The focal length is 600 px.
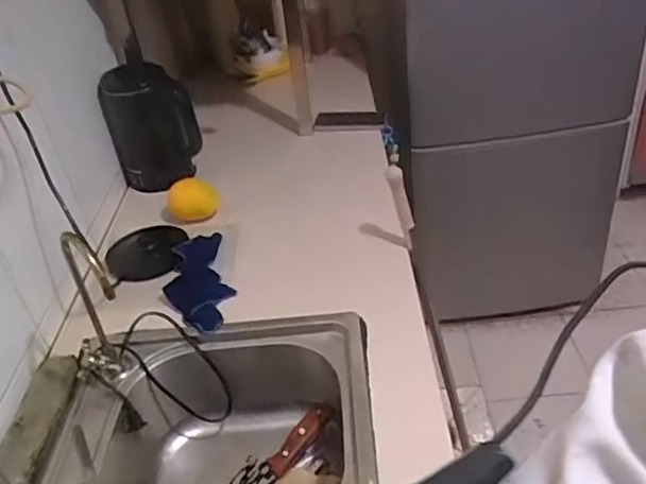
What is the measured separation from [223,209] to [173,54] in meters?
0.708

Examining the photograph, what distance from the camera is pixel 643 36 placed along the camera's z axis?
5.141 feet

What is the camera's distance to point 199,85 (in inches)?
65.12

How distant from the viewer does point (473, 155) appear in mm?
1523

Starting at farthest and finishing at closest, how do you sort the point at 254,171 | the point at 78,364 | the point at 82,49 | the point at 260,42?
the point at 260,42 > the point at 254,171 > the point at 82,49 > the point at 78,364

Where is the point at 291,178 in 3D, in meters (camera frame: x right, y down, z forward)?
(-0.072, -0.146, 1.372)

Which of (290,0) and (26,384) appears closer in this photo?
(26,384)

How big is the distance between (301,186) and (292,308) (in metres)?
0.339

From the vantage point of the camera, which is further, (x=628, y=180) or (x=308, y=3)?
(x=628, y=180)

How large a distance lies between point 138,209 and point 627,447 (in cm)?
103.5

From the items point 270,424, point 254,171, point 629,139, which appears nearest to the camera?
point 270,424

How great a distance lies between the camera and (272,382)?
859mm

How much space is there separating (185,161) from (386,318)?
0.658m

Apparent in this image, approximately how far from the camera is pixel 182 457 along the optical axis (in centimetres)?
88.9

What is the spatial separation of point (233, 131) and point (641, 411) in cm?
116.4

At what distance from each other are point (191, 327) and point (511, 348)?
1042 millimetres

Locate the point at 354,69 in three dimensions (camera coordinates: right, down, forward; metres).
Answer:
(0.091, -0.502, 1.731)

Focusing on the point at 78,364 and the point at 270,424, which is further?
the point at 270,424

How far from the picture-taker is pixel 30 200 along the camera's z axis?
84.9cm

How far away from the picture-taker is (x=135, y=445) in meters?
0.788

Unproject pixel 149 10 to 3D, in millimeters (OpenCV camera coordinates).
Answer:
(-419, -560, 1436)

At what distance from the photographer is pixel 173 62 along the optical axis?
5.245 ft

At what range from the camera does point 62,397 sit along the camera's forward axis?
753 millimetres
